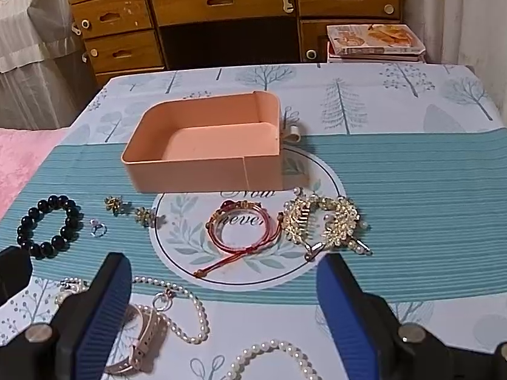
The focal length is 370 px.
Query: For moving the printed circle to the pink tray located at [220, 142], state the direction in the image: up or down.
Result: Up.
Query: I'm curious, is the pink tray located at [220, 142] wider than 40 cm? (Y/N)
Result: N.
